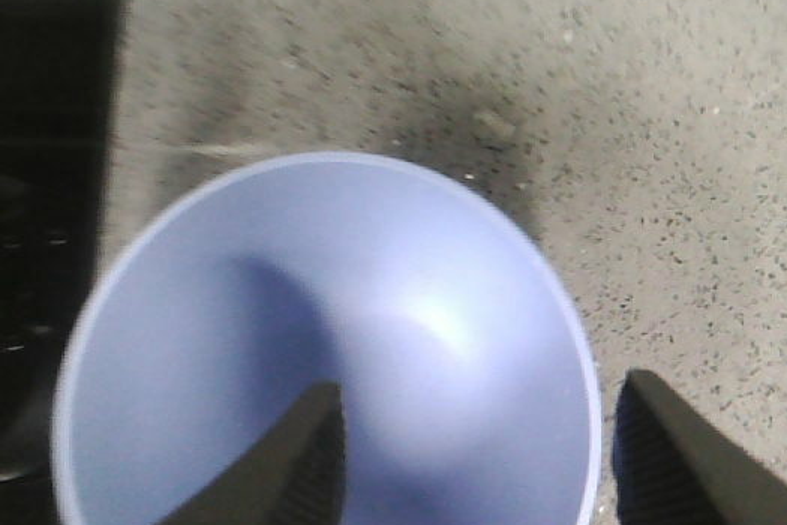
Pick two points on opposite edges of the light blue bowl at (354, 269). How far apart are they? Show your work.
Real size ~ 14.8 cm
Edges: (62, 379), (595, 379)
Apparent size = 595 - 62 = 533 px
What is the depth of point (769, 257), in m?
0.264
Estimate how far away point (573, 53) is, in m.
0.284
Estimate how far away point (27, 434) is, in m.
0.275
